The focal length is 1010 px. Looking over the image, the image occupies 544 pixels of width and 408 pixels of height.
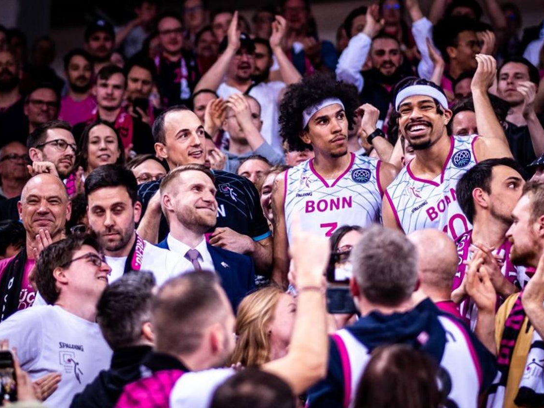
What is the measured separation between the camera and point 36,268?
591 cm

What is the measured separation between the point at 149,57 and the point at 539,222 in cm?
714

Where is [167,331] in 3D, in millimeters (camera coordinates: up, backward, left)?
(-504, -4017, 415)

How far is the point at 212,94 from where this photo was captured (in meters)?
9.63

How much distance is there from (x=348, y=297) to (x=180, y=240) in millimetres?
2544

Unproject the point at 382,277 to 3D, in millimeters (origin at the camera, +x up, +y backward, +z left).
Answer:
(-301, -4140, -454)

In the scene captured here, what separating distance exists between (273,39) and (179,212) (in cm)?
370

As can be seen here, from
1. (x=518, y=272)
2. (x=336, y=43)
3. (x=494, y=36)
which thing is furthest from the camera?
(x=336, y=43)

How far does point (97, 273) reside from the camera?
19.0ft

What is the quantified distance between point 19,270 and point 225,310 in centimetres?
331

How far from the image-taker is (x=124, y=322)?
14.9 feet

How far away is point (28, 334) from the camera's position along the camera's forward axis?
550 cm

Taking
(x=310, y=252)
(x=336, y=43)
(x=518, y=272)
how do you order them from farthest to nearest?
(x=336, y=43) → (x=518, y=272) → (x=310, y=252)

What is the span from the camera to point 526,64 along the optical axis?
30.4ft

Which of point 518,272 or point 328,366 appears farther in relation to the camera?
point 518,272

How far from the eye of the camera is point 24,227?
753 cm

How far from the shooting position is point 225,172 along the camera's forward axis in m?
7.74

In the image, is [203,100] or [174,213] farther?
[203,100]

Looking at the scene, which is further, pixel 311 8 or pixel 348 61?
pixel 311 8

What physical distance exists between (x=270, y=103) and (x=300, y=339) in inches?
259

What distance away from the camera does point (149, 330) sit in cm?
458

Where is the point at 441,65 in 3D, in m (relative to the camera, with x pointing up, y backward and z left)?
(1.29, -9.45, -1.58)

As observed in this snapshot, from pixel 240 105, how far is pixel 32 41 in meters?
5.63
